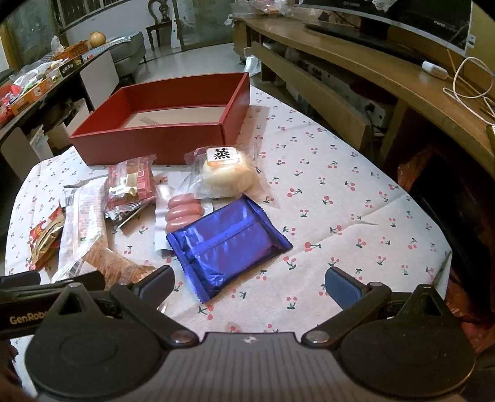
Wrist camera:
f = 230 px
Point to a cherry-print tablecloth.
340,191
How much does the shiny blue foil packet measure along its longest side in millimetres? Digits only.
101
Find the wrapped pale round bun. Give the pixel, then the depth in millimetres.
225,173, 244 mm
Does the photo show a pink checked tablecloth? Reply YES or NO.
NO
